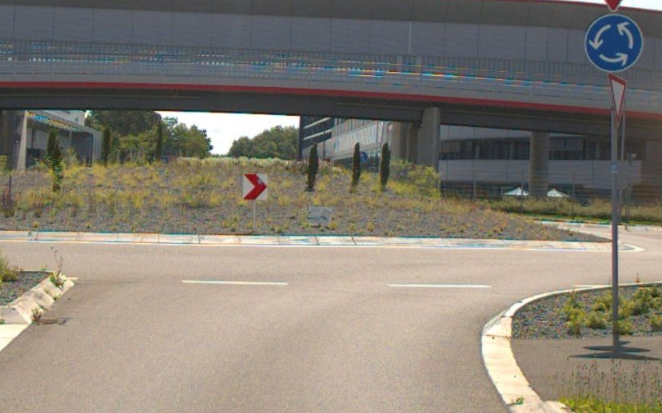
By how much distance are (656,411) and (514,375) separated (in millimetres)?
2530

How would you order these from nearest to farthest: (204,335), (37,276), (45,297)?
(204,335)
(45,297)
(37,276)

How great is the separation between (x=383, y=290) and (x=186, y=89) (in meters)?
55.2

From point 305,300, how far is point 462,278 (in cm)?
453

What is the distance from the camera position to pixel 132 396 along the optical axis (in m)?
8.75

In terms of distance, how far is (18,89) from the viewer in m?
70.6

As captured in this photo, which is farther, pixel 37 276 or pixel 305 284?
pixel 305 284

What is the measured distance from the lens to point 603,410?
26.0ft

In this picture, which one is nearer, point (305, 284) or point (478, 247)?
point (305, 284)

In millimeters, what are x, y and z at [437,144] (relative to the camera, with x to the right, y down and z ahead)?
(5842, -3239, 71694)

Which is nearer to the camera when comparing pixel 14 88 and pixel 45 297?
pixel 45 297

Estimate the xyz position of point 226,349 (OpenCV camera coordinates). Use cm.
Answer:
(-90, 118, 1114)

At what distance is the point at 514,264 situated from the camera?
22571 millimetres

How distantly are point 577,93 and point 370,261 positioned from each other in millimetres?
50322

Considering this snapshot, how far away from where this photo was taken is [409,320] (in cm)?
1367

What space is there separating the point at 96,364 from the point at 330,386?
1.99 m

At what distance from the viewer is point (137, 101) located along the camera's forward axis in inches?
2805

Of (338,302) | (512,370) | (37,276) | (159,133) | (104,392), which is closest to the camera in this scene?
(104,392)

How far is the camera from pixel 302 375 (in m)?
9.76

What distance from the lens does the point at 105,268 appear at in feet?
62.1

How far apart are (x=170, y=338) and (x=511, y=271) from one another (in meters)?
10.1

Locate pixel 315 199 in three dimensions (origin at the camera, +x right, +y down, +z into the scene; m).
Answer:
(-0.39, -0.17, 31.91)

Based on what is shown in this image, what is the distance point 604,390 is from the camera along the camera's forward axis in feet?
27.7
